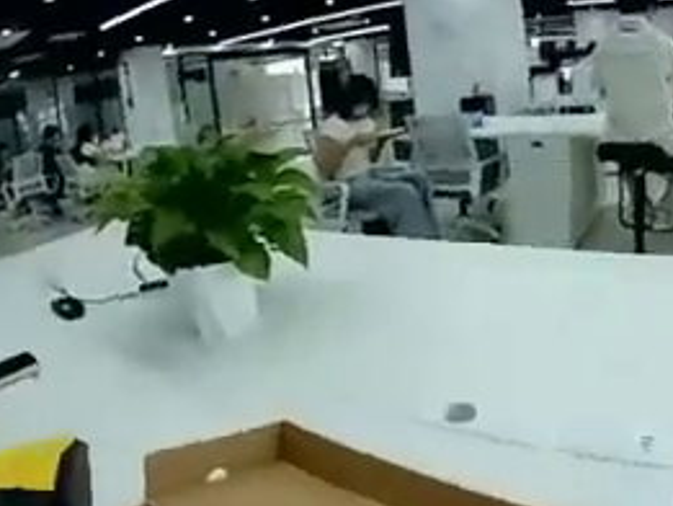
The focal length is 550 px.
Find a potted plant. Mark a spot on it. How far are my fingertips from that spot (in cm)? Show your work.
Where the fingertips would meet: pixel (413, 435), depth ≈ 12.8 cm
Potted plant: pixel (207, 207), depth ≈ 78.2 cm
Ahead = object depth − fingertip depth = 78.2 − 12.8 = 65.4 cm
Right of the fingertips ≈ -24.9 cm
Down from the fingertips ≈ -6.3 cm
Total distance = √(ahead² + right² + down²) = √(65.4² + (-24.9)² + (-6.3)²) = 70.3 cm
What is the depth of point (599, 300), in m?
0.823
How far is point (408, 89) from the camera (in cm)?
551.3
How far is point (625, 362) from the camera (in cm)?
62.8
